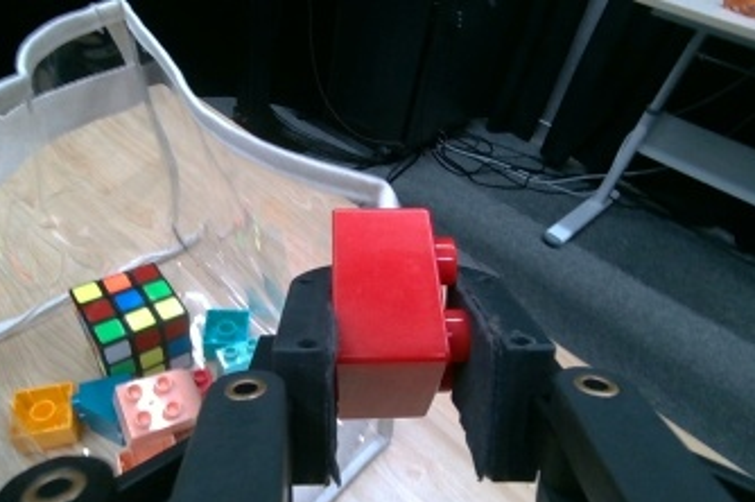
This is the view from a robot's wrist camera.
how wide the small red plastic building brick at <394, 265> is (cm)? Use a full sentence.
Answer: The width of the small red plastic building brick at <394, 265> is 2.3cm.
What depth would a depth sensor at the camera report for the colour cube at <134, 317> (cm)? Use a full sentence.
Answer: The colour cube at <134, 317> appears at a camera distance of 30.2cm.
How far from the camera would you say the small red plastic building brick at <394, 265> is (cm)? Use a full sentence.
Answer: The distance from the camera to the small red plastic building brick at <394, 265> is 9.4cm.
